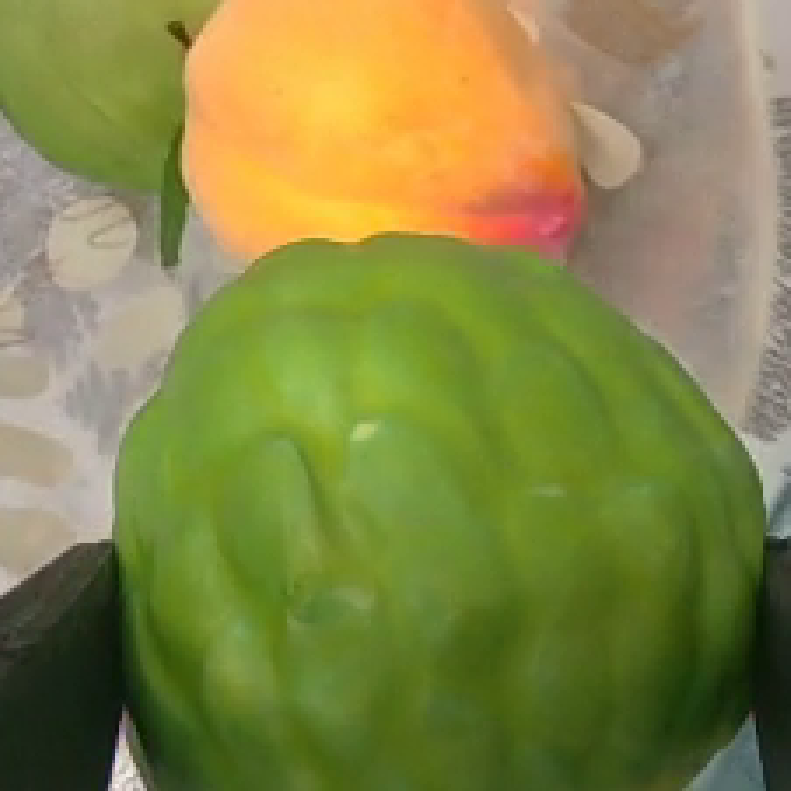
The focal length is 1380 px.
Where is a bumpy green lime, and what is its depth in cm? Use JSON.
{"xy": [442, 526], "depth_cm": 12.1}
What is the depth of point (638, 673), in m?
0.126
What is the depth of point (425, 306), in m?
0.135
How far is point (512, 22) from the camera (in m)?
0.273
